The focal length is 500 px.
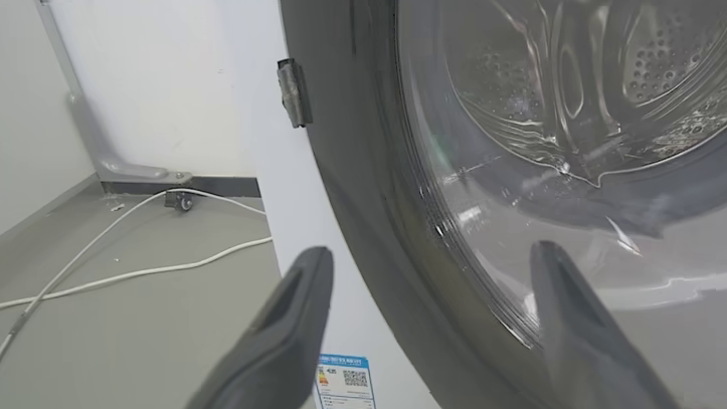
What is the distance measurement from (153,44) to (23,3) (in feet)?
0.813

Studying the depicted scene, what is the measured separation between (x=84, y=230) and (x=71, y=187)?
0.338ft

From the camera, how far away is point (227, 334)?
83.6 cm

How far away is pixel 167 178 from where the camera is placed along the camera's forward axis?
1229mm

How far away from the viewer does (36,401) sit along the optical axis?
0.773 metres

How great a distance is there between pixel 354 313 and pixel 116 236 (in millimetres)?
825

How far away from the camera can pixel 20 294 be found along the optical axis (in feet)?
3.290

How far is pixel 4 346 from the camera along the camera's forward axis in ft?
2.913

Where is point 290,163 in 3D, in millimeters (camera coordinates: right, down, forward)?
(-60, -33, 428)

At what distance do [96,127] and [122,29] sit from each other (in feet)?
0.828

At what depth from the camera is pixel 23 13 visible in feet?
3.547

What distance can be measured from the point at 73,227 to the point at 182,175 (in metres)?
0.250

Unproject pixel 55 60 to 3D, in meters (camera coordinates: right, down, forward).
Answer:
(-0.639, -0.300, 1.154)

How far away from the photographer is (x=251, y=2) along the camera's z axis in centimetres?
36.3

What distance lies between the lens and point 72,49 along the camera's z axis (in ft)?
3.792

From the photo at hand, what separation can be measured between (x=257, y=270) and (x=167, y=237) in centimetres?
26.1

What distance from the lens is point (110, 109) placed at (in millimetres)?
1205

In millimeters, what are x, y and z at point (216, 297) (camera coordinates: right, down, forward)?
(-258, 168, 927)
